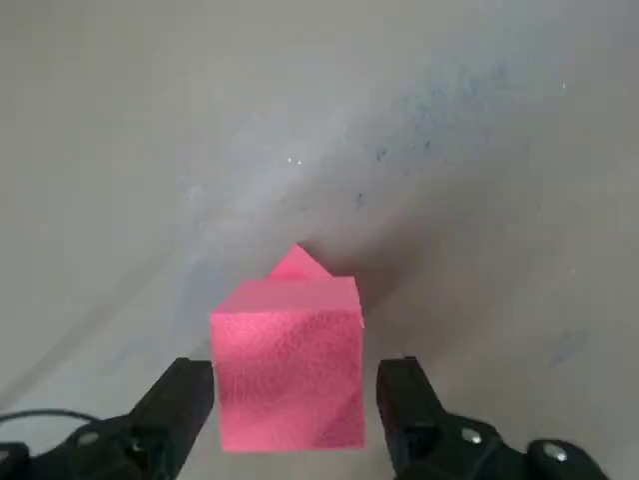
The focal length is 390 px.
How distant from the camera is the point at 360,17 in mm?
249

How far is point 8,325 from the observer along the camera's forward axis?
27.6 cm

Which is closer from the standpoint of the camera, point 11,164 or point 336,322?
point 336,322

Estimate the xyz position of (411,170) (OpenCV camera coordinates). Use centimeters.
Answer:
(6.0, -5.0, 26.0)

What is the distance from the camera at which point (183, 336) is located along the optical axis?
27.5cm

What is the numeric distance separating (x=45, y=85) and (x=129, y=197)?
3.58 inches

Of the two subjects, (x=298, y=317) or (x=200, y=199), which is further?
(x=200, y=199)

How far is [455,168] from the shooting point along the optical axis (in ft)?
0.851

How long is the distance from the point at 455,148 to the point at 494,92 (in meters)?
0.044

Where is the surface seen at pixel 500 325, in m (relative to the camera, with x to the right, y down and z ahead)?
(0.126, 0.058, 0.272)

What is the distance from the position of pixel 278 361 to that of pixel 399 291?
0.453 ft

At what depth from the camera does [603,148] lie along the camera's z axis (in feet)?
0.843

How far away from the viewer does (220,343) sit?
0.154 metres

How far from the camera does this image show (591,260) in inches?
10.48

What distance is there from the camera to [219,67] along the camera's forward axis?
25.3 cm

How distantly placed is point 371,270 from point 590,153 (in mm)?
166

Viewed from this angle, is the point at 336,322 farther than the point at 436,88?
No
